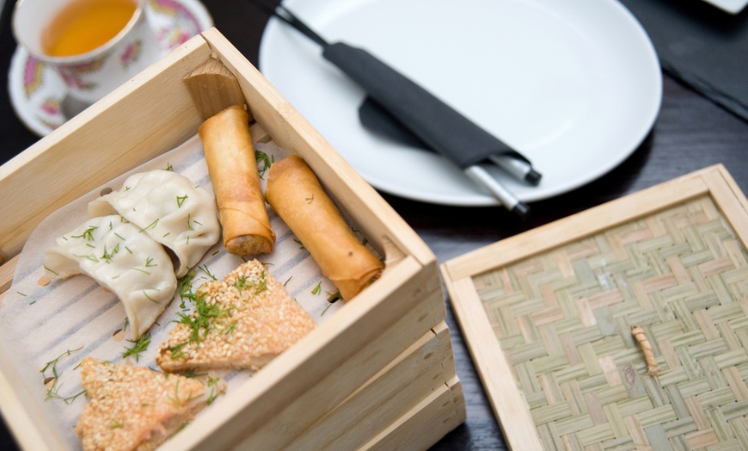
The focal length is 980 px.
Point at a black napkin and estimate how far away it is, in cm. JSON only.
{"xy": [413, 111], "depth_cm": 65.4}
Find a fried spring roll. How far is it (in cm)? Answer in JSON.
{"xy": [236, 182], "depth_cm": 51.7}
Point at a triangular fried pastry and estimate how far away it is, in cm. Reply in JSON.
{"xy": [236, 324], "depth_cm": 48.4}
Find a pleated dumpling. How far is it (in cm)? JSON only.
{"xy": [166, 213], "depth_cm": 51.5}
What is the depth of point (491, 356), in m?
0.590
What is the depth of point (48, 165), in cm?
51.1
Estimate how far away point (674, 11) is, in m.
0.719
